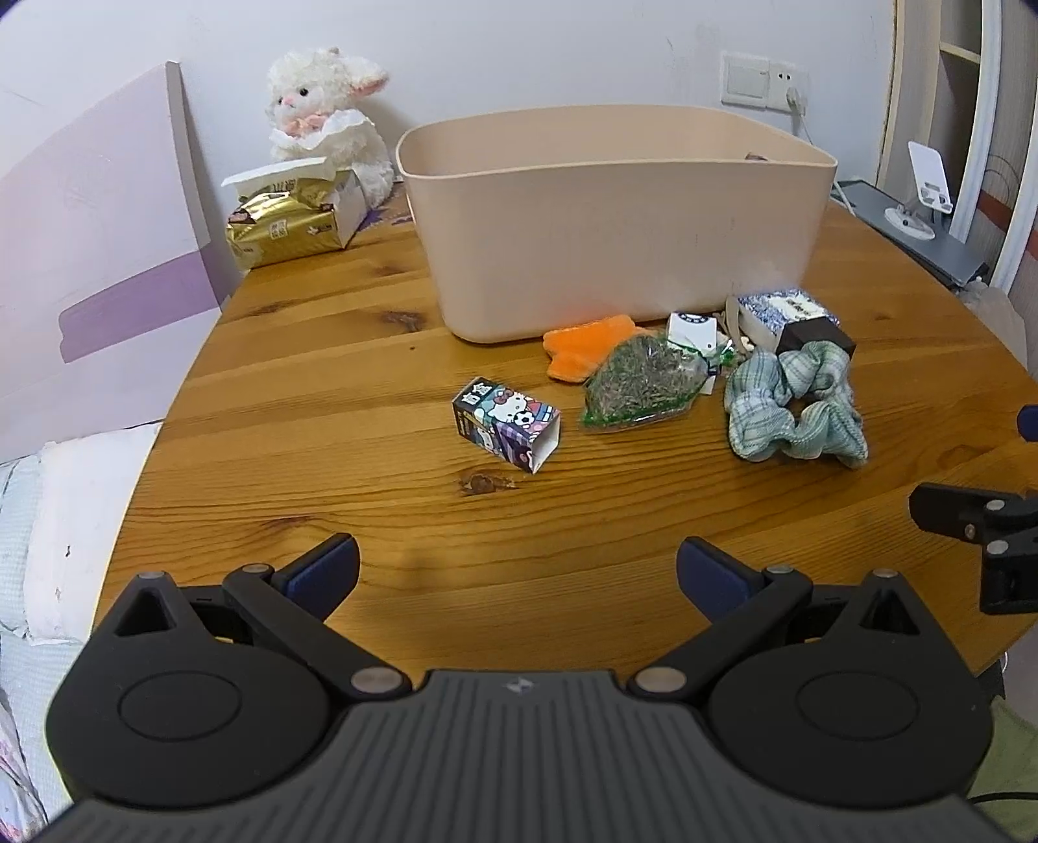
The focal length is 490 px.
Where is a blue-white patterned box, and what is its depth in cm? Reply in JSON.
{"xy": [782, 312], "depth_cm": 27.2}
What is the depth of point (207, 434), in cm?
27.2
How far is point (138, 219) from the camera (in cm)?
46.7
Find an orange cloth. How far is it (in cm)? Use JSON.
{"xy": [584, 347], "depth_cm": 26.0}
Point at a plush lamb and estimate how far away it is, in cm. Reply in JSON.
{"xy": [325, 111], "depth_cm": 43.3}
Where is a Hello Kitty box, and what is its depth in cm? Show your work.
Pixel: (506, 425)
Opposite edges: (456, 394), (555, 448)
Span in pixels = √((555 - 456)² + (448 - 394)²) = 113 px
Physical span ≈ 5.5 cm
Depth = focal length × physical span / span in pixels = 490 × 5.5 / 113 = 23.8 cm
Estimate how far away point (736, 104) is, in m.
0.567
